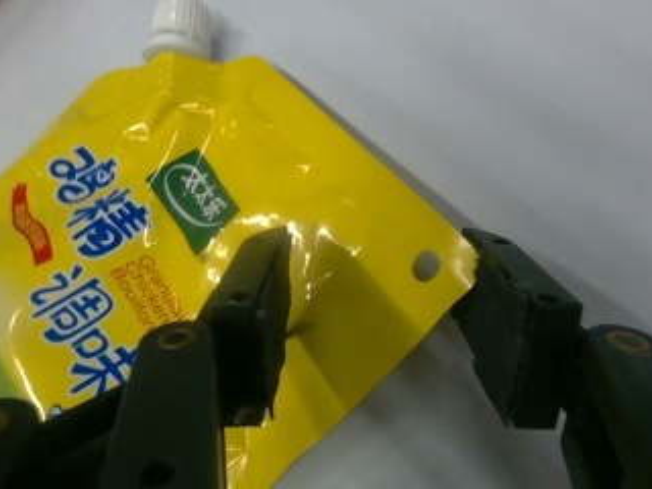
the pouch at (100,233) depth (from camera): 13.3 centimetres
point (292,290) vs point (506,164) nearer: Point (292,290)
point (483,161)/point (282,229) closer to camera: Point (282,229)
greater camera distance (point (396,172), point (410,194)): Point (396,172)
